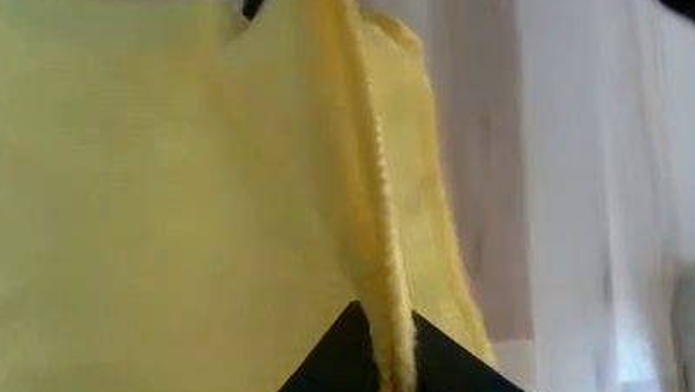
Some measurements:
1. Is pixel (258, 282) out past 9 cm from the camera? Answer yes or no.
yes
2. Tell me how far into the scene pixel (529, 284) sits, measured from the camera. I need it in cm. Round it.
Estimated at 22 cm.
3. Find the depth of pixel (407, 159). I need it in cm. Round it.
20 cm from the camera.
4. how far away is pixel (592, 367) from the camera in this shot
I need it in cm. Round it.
22 cm.
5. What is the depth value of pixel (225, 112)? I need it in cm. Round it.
Roughly 17 cm from the viewpoint.
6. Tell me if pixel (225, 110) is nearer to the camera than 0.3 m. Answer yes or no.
yes
